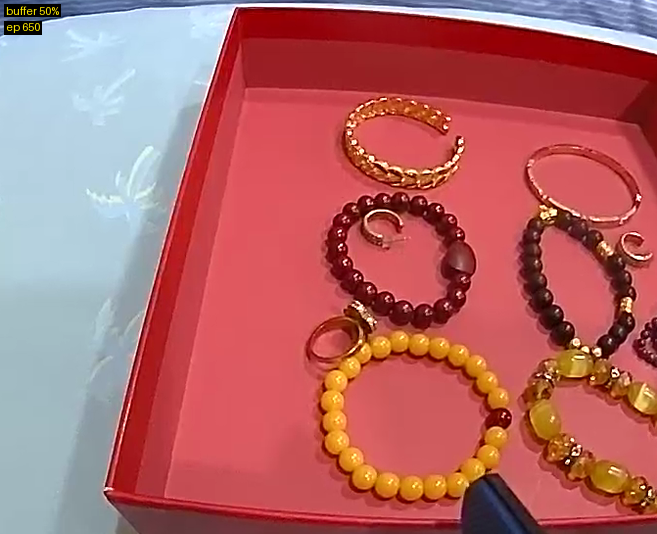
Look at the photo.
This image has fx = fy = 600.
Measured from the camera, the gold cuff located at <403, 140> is 28.9 cm away.
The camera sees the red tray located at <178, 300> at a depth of 18.6 cm.
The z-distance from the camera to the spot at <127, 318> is 21.5 cm.
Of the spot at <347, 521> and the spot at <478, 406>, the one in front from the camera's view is the spot at <347, 521>.
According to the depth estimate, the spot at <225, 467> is 17.7 cm from the camera.
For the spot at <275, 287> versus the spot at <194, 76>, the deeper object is the spot at <194, 76>.
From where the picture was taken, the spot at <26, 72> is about 33.6 cm away.
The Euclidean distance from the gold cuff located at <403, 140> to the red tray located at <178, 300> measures 15.2 cm.
